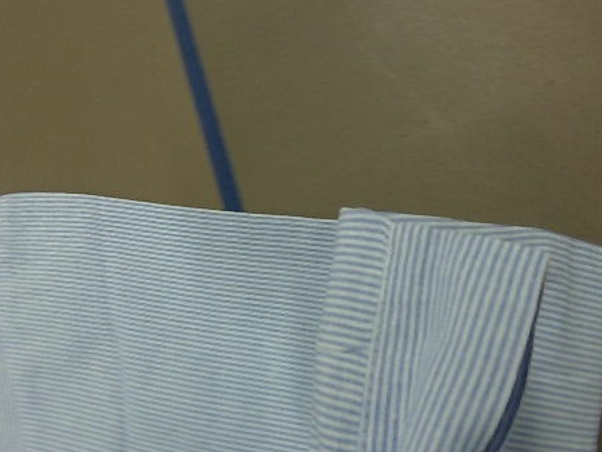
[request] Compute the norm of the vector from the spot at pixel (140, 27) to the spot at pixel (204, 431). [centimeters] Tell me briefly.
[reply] Estimated: 21.0 centimeters.
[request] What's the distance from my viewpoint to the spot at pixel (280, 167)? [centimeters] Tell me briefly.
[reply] Around 30.1 centimeters.
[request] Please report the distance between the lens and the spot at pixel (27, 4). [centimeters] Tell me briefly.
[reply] Maybe 36.1 centimeters.
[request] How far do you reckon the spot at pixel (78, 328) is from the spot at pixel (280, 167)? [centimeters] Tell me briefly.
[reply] They're about 12.9 centimeters apart.
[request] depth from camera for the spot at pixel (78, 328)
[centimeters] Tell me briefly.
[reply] Close to 31.7 centimeters.
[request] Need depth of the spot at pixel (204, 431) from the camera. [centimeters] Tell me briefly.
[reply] Somewhere near 29.4 centimeters.
